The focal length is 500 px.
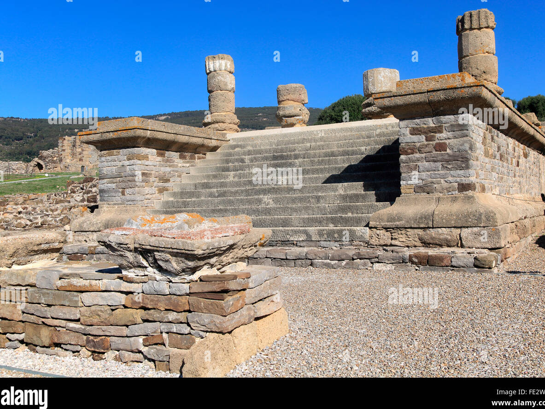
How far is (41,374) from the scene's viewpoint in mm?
3498

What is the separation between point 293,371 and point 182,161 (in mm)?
7980

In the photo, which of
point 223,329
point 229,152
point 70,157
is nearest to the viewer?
point 223,329

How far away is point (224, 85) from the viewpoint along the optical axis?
14511 millimetres

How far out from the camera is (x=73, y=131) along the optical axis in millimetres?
71153

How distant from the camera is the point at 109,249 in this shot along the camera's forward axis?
3.71 meters

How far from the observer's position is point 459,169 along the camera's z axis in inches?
273

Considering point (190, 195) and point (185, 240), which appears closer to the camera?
point (185, 240)

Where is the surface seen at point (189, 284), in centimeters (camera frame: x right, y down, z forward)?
(-59, 56, 355)

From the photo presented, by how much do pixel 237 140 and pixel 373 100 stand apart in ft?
17.7

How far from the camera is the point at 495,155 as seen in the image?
8057 mm

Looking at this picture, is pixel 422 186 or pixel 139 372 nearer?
pixel 139 372

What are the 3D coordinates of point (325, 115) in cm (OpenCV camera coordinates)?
(383, -651, 3623)

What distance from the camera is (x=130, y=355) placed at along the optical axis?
3.76 m

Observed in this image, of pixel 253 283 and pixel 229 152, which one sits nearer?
pixel 253 283

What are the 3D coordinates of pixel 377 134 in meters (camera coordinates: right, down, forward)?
(2.13, -1.41, 10.08)

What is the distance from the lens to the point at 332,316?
4672 millimetres

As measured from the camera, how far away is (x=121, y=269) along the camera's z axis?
3.97m

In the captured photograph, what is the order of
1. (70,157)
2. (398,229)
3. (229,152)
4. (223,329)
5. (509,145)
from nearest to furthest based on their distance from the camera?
(223,329), (398,229), (509,145), (229,152), (70,157)

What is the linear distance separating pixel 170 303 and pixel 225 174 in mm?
6962

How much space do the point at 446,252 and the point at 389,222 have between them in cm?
89

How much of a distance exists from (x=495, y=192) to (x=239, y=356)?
5958 millimetres

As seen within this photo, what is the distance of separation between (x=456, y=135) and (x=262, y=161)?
4.53 metres
